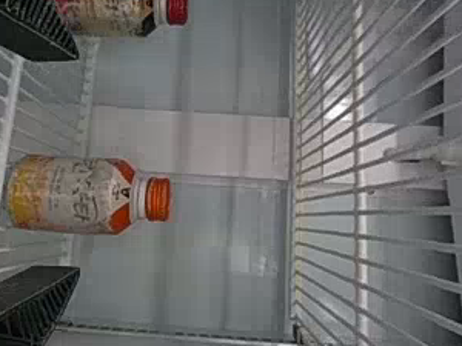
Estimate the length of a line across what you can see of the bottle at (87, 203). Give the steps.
Real size: about 6.2 cm
Edge pixels: (86, 234), (89, 159)
Apparent size = sqrt((89 - 86)^2 + (234 - 159)^2) = 75 px
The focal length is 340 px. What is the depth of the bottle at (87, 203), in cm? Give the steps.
Distance = focal length * real size / apparent size = 340 * 6.2 / 75 = 28.1 cm
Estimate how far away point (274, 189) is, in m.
0.435
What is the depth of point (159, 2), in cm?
31.0
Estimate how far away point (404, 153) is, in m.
0.197
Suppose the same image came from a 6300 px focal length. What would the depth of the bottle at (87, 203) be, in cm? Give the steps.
Distance = focal length * real size / apparent size = 6300 * 6.2 / 75 = 520.8 cm
